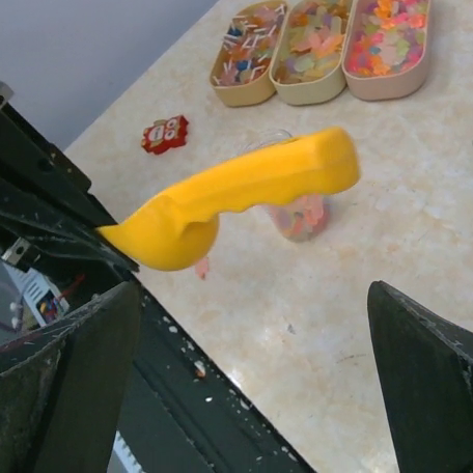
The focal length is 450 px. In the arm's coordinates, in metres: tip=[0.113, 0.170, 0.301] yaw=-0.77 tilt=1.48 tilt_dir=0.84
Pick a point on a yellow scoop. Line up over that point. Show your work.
Yellow scoop: at (166, 237)
Going straight down, the gripper lands at: (387, 437)
Offset right in the image ≈ -0.068 m
Offset up in the image ≈ 0.063 m
Image right, in the arm's axes = (cos(yaw), sin(yaw)) = (cos(-0.77), sin(-0.77)) = (0.718, -0.696)
Image up, in the arm's axes = (-sin(yaw), cos(yaw)) = (0.696, 0.718)
Move = offset right × image right + offset up × image up = -0.068 × (0.718, -0.696) + 0.063 × (0.696, 0.718) = (-0.005, 0.093) m
Goal = tip + move = (0.113, 0.170) + (-0.005, 0.093) = (0.108, 0.263) m
Distance to move = √((-0.005)² + 0.093²) = 0.093 m
Lined up already (within 0.02 m)? 0.093 ≥ 0.02, so no
